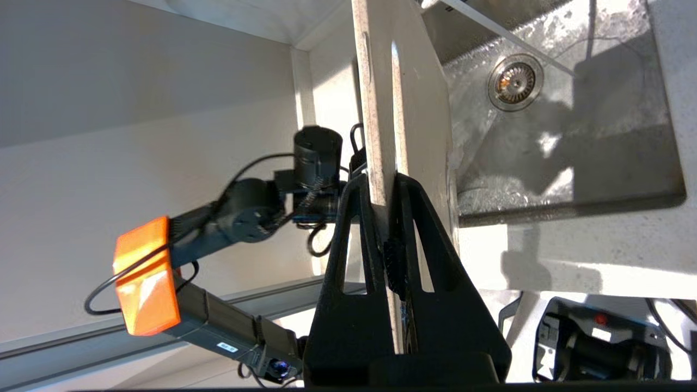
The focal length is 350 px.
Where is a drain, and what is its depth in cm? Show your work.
Pixel: (516, 77)
Endpoints: (515, 54), (515, 110)
Size in the image = 110 - 54 = 56 px
Physical size ≈ 11.9 cm
Distance from the camera = focal length · physical size / size in the image = 350 · 11.9 / 56 = 74.4 cm
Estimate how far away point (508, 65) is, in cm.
76.0
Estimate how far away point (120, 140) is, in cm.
63.6
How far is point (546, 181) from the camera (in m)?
0.69
